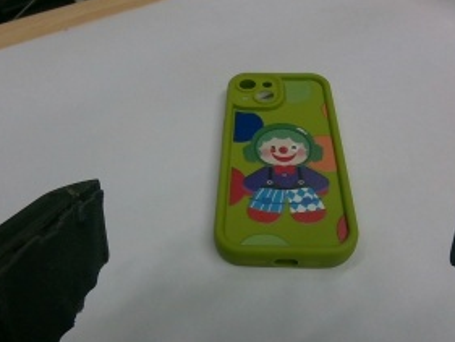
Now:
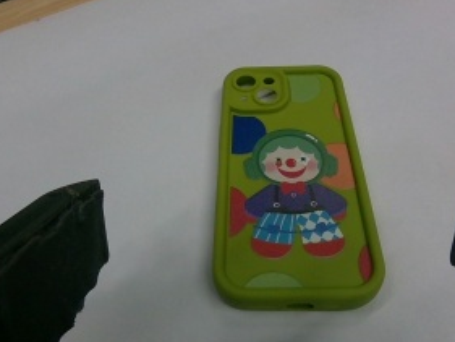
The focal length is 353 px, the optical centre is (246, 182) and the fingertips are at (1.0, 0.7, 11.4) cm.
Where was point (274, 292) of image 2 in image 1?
[265, 249]
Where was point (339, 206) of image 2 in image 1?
[322, 184]
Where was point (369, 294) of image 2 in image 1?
[345, 253]
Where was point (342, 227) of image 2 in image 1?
[324, 201]
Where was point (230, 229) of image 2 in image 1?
[230, 199]
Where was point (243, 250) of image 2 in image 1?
[240, 216]
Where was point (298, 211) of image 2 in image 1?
[288, 187]
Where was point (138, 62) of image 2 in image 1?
[152, 68]
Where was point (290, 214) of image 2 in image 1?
[281, 189]
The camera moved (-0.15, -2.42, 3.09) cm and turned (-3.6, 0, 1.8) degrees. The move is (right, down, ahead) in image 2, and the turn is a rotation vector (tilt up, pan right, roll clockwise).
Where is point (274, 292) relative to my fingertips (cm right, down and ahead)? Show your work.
Same point in image 1: (265, 249)
Lens distortion: small
Corrected for the turn = (265, 249) rotated by (3.6, 0, -1.8) degrees = (267, 226)
Disparity in y = 226 - 292 = -66 px
Pixels from centre = 226 - 182 = 44 px
Depth = (focal length * move down - pixels from centre * move ahead) / disparity = (353 * (-2.42) - 44 * 3.09) / (-66) = (-854.26 - 135.96) / (-66) = -990.22 / (-66) = 15.0 cm
Right of the camera = (x - centre x) * depth / focal length = (274 - 246) * 15.0 / 353 = 1.2 cm
Down from the camera = (y - centre y) * depth / focal length = (292 - 182) * 15.0 / 353 = 4.7 cm
Offset = (right, down, depth) - fingertips = (1.2, 4.7, 15.0) - (1.0, 0.7, 11.4) = (0.2, 4.0, 3.6) cm
Between the fingers? no
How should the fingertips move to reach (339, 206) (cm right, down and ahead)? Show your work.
Same point in image 1: (322, 184)
Lens distortion: small
Corrected for the turn = (322, 184) rotated by (3.6, 0, -1.8) degrees = (322, 159)
Disparity in y = 159 - 206 = -47 px
Pixels from centre = 159 - 182 = -23 px
Depth = (focal length * move down - pixels from centre * move ahead) / disparity = (353 * (-2.42) - (-23) * 3.09) / (-47) = (-854.26 - (-71.07)) / (-47) = -783.19 / (-47) = 16.7 cm
Right of the camera = (x - centre x) * depth / focal length = (339 - 246) * 16.7 / 353 = 4.4 cm
Down from the camera = (y - centre y) * depth / focal length = (206 - 182) * 16.7 / 353 = 1.1 cm
Offset = (right, down, depth) - fingertips = (4.4, 1.1, 16.7) - (1.0, 0.7, 11.4) = (3.4, 0.4, 5.3) cm
Between the fingers? no
